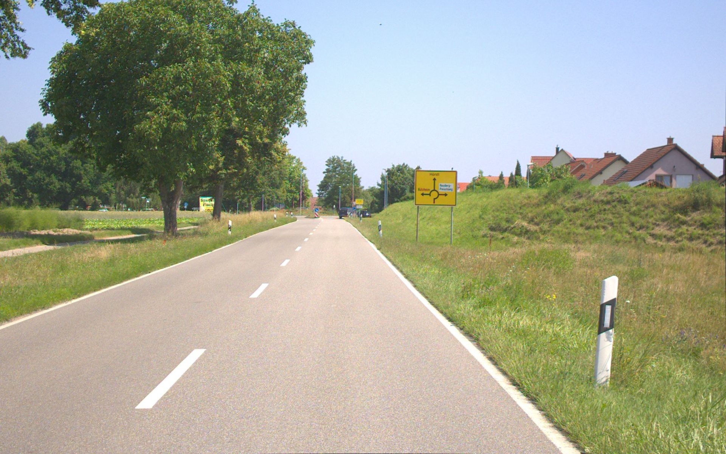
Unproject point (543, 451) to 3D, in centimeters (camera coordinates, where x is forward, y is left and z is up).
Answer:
(820, -116, -144)

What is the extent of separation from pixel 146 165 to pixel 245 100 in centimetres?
636

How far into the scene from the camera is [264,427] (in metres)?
8.84

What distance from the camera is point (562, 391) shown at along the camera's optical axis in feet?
32.9

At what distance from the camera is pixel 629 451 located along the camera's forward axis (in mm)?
7502

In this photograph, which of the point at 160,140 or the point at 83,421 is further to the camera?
the point at 160,140

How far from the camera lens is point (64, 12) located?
23343mm

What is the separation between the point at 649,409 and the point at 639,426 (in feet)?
3.00

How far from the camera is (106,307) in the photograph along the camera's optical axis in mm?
19621

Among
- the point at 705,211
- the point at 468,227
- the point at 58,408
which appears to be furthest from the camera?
the point at 468,227

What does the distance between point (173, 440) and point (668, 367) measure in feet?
15.5

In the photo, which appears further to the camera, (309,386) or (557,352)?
(557,352)

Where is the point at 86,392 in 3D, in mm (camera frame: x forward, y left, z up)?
(10544, 2227, -1377)

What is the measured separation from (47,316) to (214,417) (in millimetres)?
9553

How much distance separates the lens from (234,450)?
26.5ft

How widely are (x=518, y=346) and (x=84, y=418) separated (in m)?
5.07

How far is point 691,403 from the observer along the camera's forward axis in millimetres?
9278

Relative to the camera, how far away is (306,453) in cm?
805

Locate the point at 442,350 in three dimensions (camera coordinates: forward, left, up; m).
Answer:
(14.03, -0.89, -1.37)

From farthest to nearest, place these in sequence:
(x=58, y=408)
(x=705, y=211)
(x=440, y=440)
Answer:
(x=705, y=211)
(x=58, y=408)
(x=440, y=440)

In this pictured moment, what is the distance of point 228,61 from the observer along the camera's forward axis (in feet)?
177

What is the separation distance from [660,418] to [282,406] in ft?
9.66

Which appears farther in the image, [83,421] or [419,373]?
[419,373]
